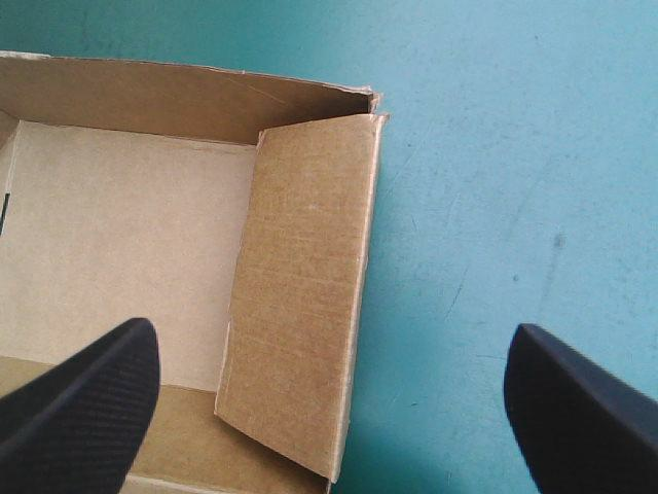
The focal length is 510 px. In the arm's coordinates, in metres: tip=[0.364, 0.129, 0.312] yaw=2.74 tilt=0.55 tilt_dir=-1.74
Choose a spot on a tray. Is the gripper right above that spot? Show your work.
Tray: at (124, 227)
Going straight down, the gripper lands at: (373, 327)
Offset right in the picture ≈ -0.181 m
Offset up in the picture ≈ 0.068 m
Picture right, in the arm's axes = (cos(yaw), sin(yaw)) = (cos(2.74), sin(2.74)) = (-0.920, 0.391)
Picture up, in the arm's axes = (-sin(yaw), cos(yaw)) = (-0.391, -0.920)
Move = offset right × picture right + offset up × picture up = -0.181 × (-0.920, 0.391) + 0.068 × (-0.391, -0.920) = (0.140, -0.133) m
Target = tip + move = (0.364, 0.129) + (0.140, -0.133) = (0.504, -0.004) m
Length of the move = √(0.140² + (-0.133)²) = 0.193 m
Lined up (within 0.02 m)? 0.193 ≥ 0.02, so no
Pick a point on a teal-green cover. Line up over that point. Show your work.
Teal-green cover: at (514, 154)
Going straight down, the gripper lands at: (373, 327)
Offset right in the picture ≈ 0.097 m
Offset up in the picture ≈ 0.120 m
Picture right, in the arm's axes = (cos(yaw), sin(yaw)) = (cos(2.74), sin(2.74)) = (-0.920, 0.391)
Picture up, in the arm's axes = (-sin(yaw), cos(yaw)) = (-0.391, -0.920)
Move = offset right × picture right + offset up × picture up = 0.097 × (-0.920, 0.391) + 0.120 × (-0.391, -0.920) = (-0.136, -0.072) m
Target = tip + move = (0.364, 0.129) + (-0.136, -0.072) = (0.228, 0.057) m
Length of the move = √((-0.136)² + (-0.072)²) = 0.154 m
Already lined up (within 0.02 m)? 0.154 ≥ 0.02, so no
